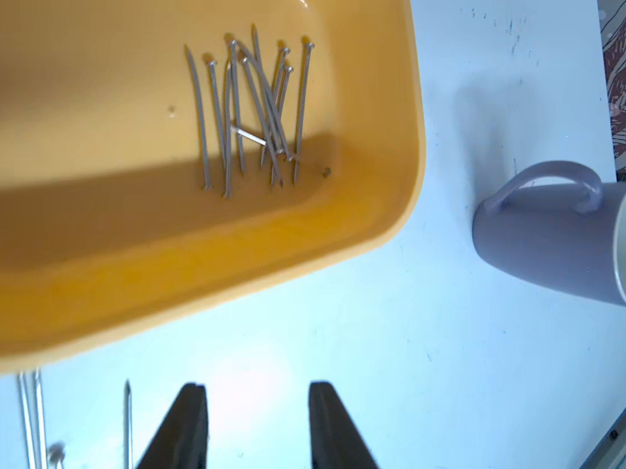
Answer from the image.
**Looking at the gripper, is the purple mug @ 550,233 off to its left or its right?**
right

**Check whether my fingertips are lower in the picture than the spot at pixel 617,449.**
no

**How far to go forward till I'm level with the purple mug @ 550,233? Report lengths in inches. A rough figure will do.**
7

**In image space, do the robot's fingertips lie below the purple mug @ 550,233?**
yes

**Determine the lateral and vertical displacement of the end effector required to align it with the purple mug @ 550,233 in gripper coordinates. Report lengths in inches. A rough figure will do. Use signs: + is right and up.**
8, -3

